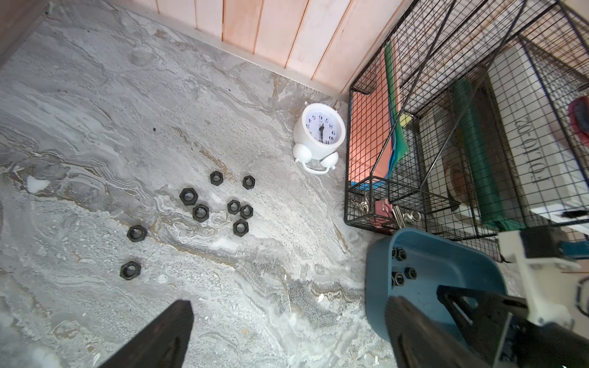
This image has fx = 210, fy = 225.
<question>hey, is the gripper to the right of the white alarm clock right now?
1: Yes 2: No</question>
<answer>2</answer>
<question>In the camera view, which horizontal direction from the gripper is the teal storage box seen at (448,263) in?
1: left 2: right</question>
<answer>2</answer>
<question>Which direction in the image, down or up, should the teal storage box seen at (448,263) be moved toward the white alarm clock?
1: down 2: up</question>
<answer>2</answer>
